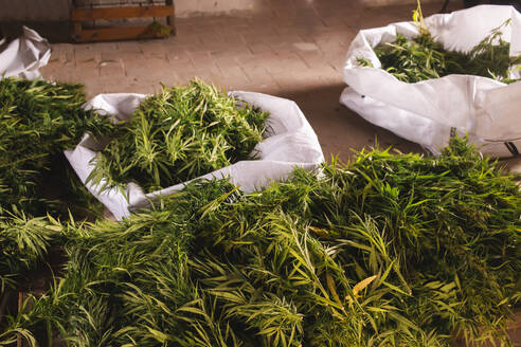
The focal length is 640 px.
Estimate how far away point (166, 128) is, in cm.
164.9
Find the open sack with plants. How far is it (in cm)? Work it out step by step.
Location: (191, 143)
Endpoints: (68, 158), (311, 128)
Size in the image = sqrt((311 - 68)**2 + (158 - 128)**2) = 245 px
Actual size ~ 64.2 cm
Depth = focal length * actual size / size in the image = 640 * 64.2 / 245 = 167.7 cm
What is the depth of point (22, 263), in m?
1.584
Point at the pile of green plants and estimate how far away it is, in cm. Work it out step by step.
Location: (180, 139)
Endpoints: (89, 177), (267, 113)
Size in the image = sqrt((267 - 89)**2 + (177 - 113)**2) = 189 px
Actual size ~ 48.9 cm
Depth = focal length * actual size / size in the image = 640 * 48.9 / 189 = 165.6 cm
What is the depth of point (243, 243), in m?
1.354
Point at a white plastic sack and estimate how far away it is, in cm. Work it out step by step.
Location: (243, 174)
Endpoints: (71, 163), (317, 142)
Size in the image = sqrt((317 - 71)**2 + (163 - 142)**2) = 247 px
Actual size ~ 66.0 cm
Depth = focal length * actual size / size in the image = 640 * 66.0 / 247 = 171.0 cm
